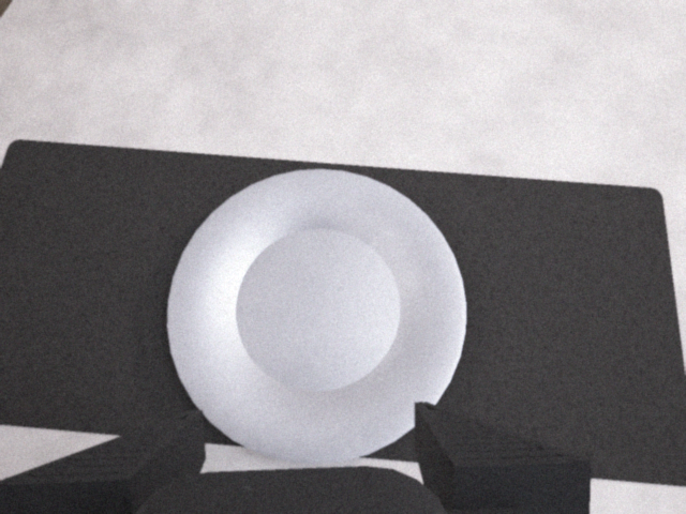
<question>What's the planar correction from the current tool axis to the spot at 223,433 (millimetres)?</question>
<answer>left by 68 mm, down by 86 mm</answer>
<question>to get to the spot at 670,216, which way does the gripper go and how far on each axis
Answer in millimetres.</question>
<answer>right by 268 mm, up by 58 mm, forward by 230 mm</answer>
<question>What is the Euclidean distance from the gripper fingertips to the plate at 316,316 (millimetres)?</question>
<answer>around 198 mm</answer>
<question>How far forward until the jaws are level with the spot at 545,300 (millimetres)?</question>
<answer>around 204 mm</answer>
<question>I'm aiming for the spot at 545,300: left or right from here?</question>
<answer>right</answer>
